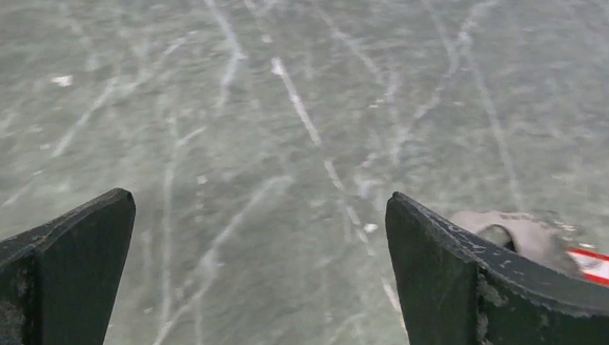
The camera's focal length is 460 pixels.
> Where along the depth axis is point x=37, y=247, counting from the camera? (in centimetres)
9.1 cm
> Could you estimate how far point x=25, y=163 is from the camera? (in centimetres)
29.4 cm
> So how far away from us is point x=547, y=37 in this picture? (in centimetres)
55.4 cm
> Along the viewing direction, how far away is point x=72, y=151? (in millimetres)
307 mm
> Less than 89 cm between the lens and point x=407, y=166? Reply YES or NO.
YES
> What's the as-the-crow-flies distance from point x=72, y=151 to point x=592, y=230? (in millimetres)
424 mm
